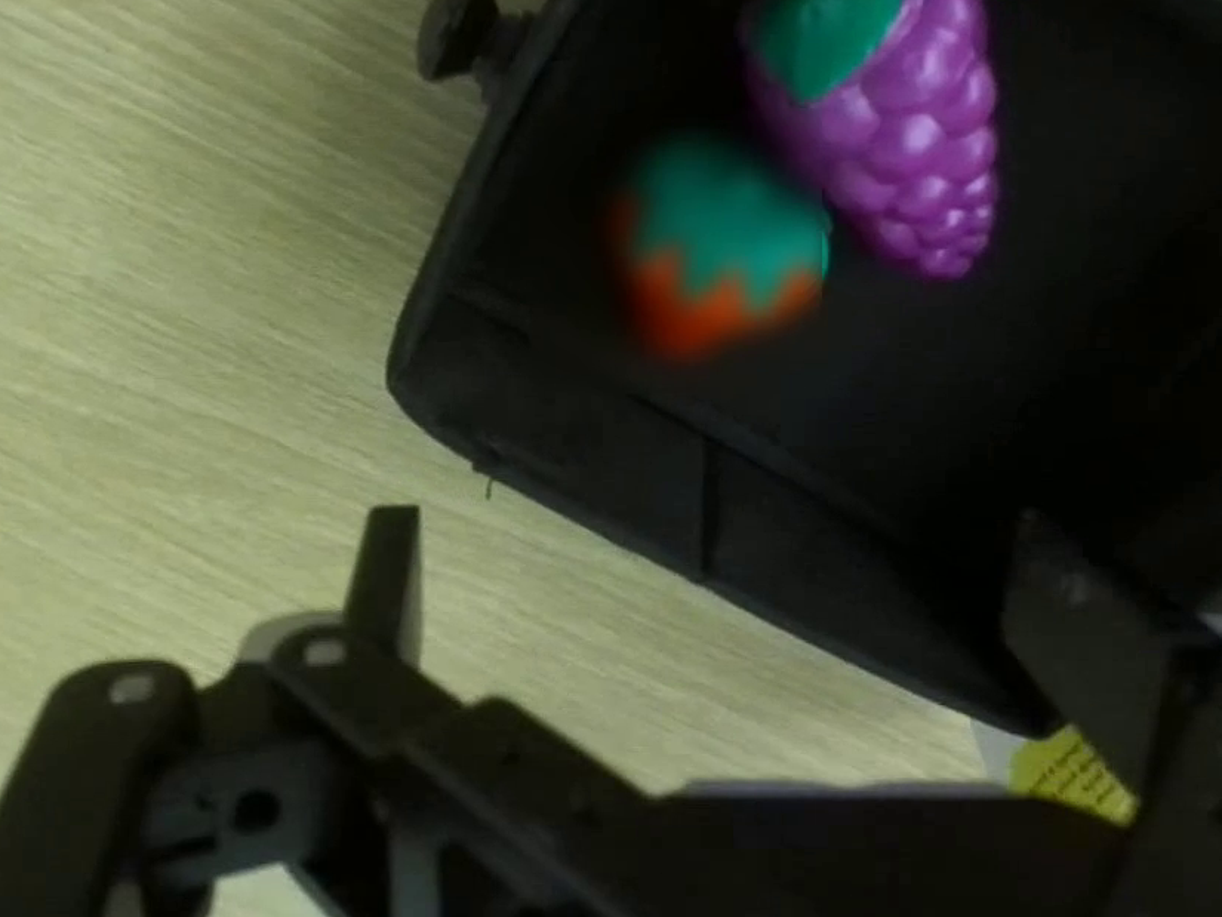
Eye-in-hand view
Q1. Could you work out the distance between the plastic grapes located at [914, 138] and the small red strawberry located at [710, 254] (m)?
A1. roughly 0.042 meters

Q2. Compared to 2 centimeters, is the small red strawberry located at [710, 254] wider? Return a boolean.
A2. True

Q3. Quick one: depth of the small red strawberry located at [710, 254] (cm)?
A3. Maybe 21.1 centimeters.

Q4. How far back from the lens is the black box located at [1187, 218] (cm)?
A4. Estimated at 23.5 centimeters.

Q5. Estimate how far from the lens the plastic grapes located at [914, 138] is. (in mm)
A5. 191 millimeters, roughly.

